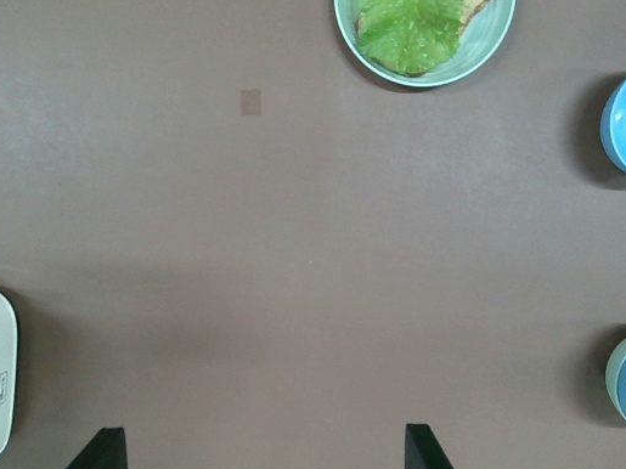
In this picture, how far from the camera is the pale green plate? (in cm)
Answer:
The pale green plate is at a depth of 53.3 centimetres.
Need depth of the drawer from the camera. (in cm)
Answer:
I can't find the drawer in this picture.
